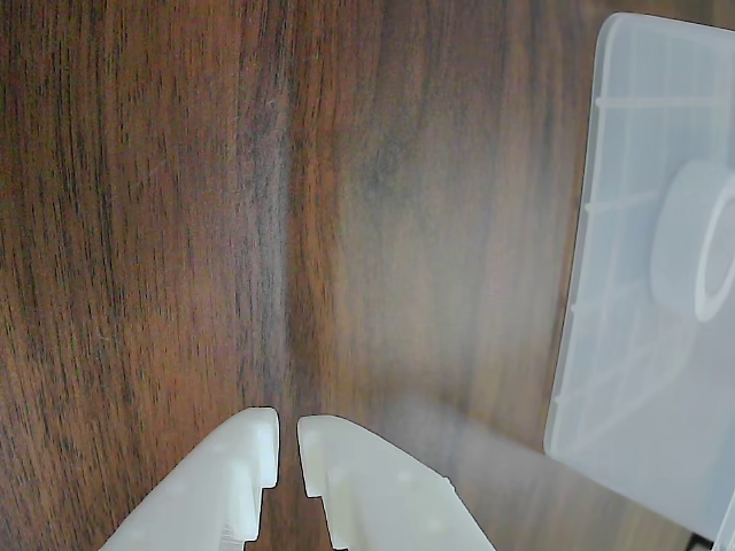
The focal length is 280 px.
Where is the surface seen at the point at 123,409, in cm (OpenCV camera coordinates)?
(-9.3, 5.3, 11.1)

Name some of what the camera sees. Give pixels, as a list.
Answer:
- tape (689, 247)
- box (620, 287)

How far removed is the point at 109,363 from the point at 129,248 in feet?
0.147

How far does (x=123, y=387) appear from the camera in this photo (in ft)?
0.362

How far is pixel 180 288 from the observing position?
112mm

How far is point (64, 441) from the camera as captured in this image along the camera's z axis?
0.106 m

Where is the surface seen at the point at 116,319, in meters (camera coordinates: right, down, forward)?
(-0.091, 0.017, 0.105)

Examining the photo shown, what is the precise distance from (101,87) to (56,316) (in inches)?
3.13

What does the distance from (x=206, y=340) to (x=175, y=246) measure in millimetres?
40

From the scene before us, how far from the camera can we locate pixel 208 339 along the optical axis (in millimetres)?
119

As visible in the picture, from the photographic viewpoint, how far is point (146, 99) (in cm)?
9.7

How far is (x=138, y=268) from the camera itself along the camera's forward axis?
0.344 ft

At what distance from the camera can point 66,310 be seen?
0.323 feet

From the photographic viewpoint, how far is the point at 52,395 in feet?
0.333
